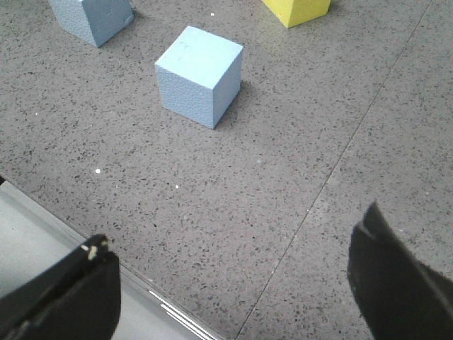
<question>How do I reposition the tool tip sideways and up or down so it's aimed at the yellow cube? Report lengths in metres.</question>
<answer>right 0.075 meters and up 0.090 meters</answer>
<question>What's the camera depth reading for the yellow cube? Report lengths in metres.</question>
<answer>around 0.407 meters</answer>
